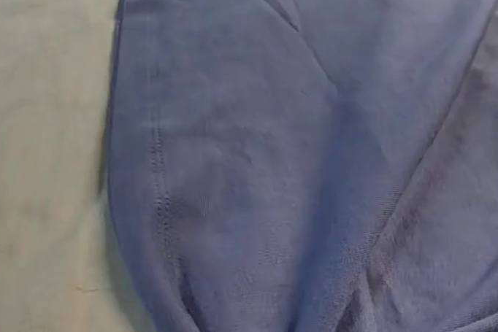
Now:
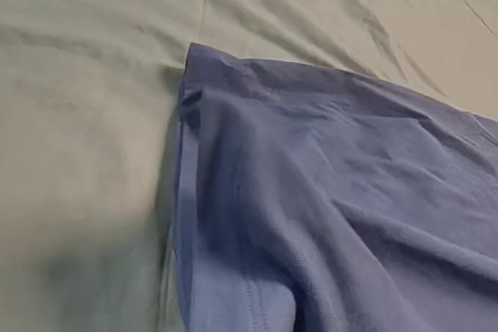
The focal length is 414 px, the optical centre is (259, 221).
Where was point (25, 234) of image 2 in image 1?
[0, 88]
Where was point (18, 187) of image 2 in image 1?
out of view
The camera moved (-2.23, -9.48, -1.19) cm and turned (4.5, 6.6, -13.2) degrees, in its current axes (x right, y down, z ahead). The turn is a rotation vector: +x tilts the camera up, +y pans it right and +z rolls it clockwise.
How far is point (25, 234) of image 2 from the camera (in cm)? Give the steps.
Match in image 1: (0, 88)
Lens distortion: too large to triangulate
Estimated depth ≈ 18.7 cm
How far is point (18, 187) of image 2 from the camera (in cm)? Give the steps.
Match in image 1: out of view, so can't triangulate
Estimated depth ≈ 20.2 cm
